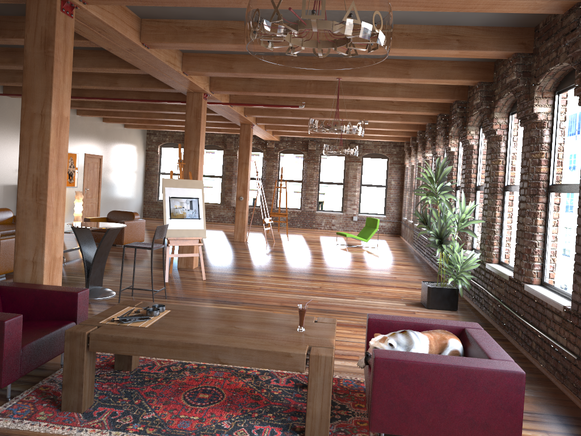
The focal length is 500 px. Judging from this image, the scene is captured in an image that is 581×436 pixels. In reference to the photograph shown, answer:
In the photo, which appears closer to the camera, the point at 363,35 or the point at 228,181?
the point at 363,35

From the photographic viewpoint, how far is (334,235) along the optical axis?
54.1 ft

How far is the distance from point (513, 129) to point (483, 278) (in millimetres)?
2030

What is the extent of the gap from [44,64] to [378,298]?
17.1ft

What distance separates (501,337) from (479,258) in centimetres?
159

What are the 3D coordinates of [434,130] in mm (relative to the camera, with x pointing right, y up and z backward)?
(3205, 1430, -11156)

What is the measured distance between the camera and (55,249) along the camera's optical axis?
456cm

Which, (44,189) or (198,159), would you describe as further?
(198,159)

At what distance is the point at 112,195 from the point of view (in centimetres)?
1599

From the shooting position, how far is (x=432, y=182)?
22.2 feet

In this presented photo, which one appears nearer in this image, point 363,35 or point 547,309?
point 363,35

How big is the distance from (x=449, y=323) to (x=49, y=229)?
347 cm

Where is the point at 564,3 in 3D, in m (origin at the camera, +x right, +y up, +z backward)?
(2.14, 1.50, -3.93)

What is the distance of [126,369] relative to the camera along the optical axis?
13.2 feet

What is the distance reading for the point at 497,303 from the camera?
6.12 meters

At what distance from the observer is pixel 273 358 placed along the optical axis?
10.2ft

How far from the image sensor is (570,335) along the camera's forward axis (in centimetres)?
415

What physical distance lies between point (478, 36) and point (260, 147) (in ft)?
42.4

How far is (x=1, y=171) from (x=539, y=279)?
1056 centimetres

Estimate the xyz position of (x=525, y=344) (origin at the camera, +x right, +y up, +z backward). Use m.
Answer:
(2.40, -1.53, -5.14)

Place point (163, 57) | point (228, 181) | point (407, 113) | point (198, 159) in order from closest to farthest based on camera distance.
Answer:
point (163, 57) → point (198, 159) → point (407, 113) → point (228, 181)

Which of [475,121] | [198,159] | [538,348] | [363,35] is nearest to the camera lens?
[363,35]

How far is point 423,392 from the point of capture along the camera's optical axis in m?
2.93
